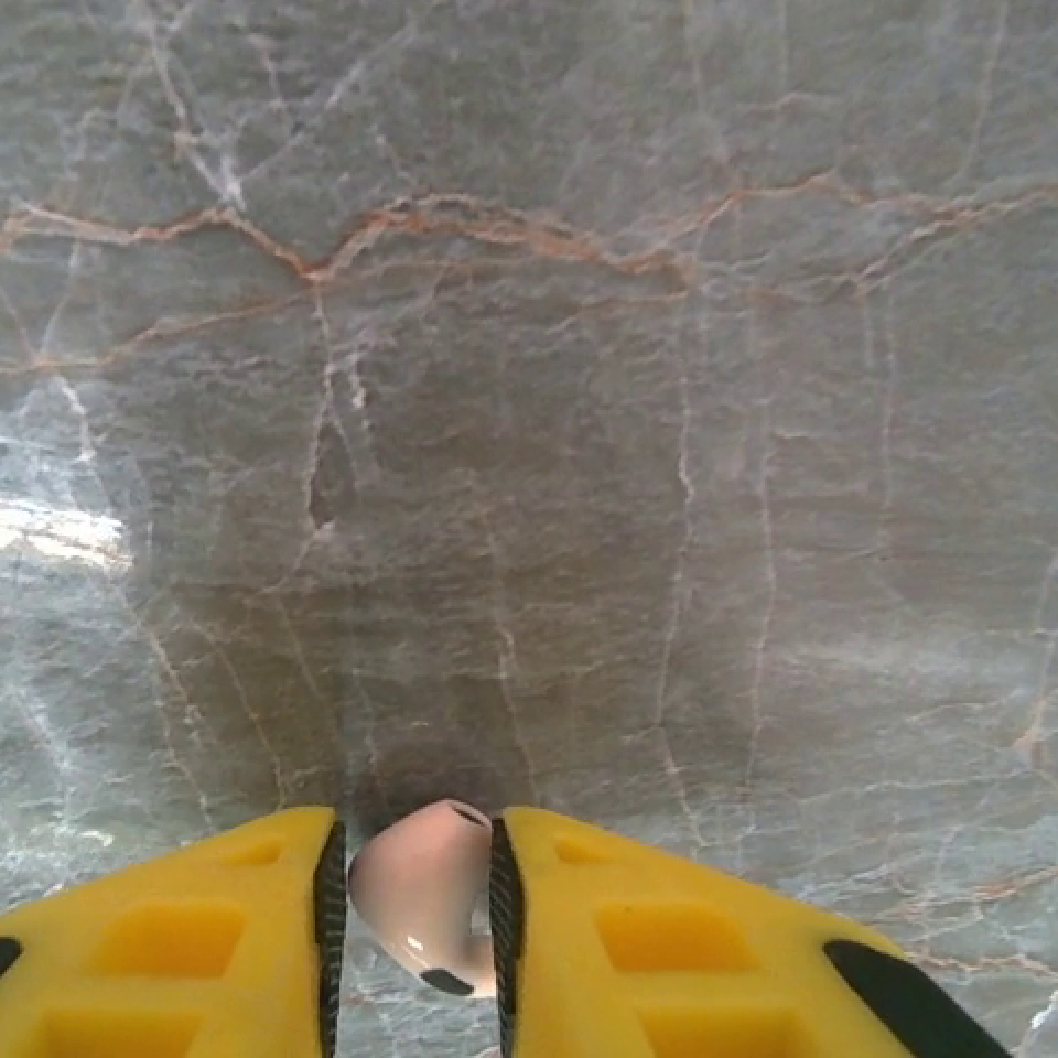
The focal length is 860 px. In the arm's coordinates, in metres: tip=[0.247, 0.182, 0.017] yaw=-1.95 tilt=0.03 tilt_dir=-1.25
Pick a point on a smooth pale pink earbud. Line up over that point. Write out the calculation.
Smooth pale pink earbud: pixel (417, 880)
Spot straight below the gripper: (422, 845)
Offset right in the image: about 0.000 m
Offset up in the image: about 0.000 m
Image right, in the arm's axes = (cos(yaw), sin(yaw)) = (cos(-1.95), sin(-1.95)) = (-0.370, -0.929)
Image up, in the arm's axes = (-sin(yaw), cos(yaw)) = (0.929, -0.370)
Move = offset right * image right + offset up * image up = 0.000 * (-0.370, -0.929) + 0.000 * (0.929, -0.370) = (0.000, 0.000) m
New position = tip + move = (0.247, 0.182) + (0.000, 0.000) = (0.247, 0.182) m
Length of the move = sqrt(0.000^2 + 0.000^2) = 0.000 m
Already lined up (within 0.02 m)? 0.000 < 0.02, so yes
